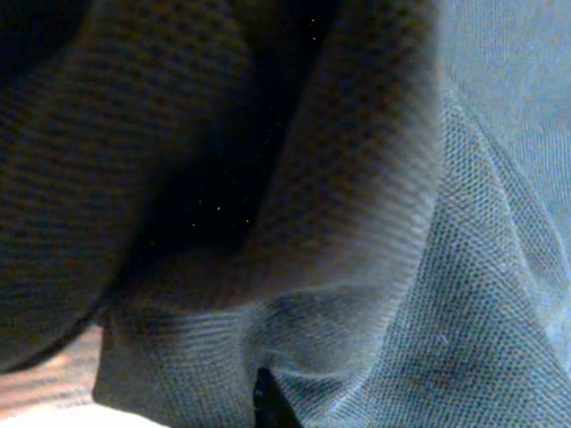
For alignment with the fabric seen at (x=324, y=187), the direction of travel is right.
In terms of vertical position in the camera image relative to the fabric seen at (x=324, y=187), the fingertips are further down.
